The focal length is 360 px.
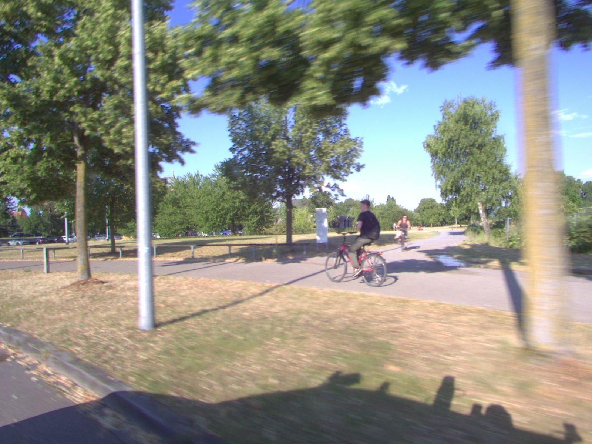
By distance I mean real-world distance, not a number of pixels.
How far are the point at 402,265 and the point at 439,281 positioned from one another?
9.84ft

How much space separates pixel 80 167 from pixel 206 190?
37582 mm

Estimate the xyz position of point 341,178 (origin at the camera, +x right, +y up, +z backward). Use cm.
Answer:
(193, 177, -1534)

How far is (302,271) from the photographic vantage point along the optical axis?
1090 cm

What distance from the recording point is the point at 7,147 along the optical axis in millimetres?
14744

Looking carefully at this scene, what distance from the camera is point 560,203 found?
3.09 metres

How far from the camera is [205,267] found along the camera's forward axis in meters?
13.2

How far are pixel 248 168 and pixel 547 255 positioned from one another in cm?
1306

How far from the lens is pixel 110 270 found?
45.8 feet

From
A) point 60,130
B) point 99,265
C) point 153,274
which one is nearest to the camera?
point 153,274

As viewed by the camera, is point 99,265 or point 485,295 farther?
point 99,265

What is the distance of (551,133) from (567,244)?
3.16 ft

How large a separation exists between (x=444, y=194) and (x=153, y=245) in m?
29.9

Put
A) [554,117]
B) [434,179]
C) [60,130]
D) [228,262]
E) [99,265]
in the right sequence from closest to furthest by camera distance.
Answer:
[554,117], [60,130], [228,262], [99,265], [434,179]

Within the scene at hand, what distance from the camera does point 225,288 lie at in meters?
8.81

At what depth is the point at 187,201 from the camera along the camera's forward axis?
47721 mm

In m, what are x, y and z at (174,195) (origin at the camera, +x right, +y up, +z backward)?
(-17.33, 3.58, -53.22)

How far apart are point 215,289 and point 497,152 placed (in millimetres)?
26785

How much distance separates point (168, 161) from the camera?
925cm

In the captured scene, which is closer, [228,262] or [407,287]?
[407,287]

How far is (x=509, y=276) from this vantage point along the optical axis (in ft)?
27.6

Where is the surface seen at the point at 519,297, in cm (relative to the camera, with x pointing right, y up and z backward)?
(404, -131, -631)
